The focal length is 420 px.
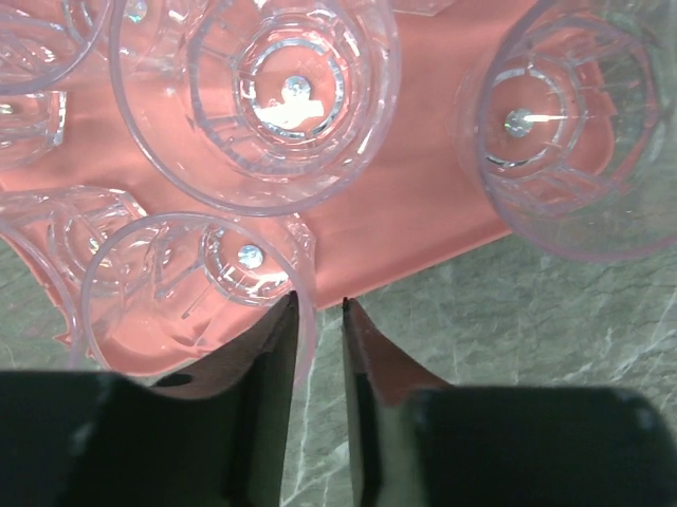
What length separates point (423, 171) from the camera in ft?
0.687

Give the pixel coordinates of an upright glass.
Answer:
(191, 286)

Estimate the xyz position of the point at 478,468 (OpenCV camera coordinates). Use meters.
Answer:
(0.012, 0.018, 0.035)

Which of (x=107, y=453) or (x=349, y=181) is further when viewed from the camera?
(x=349, y=181)

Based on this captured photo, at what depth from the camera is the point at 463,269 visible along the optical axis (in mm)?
230

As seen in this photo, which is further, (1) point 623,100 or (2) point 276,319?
(1) point 623,100

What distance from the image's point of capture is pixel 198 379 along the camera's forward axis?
7.5 centimetres

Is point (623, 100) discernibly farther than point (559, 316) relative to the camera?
No

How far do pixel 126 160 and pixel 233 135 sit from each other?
2.36 inches

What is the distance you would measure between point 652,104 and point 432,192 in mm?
112

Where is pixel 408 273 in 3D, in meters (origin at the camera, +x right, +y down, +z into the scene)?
(0.039, 0.009, 0.225)

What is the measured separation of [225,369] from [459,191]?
6.46 inches

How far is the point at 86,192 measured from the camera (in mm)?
222

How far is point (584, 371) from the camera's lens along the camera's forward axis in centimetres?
24.6

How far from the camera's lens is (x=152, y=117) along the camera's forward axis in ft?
0.680

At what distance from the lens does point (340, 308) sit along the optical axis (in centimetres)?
24.0

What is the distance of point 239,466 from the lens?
0.258ft

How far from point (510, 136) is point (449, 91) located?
38 mm
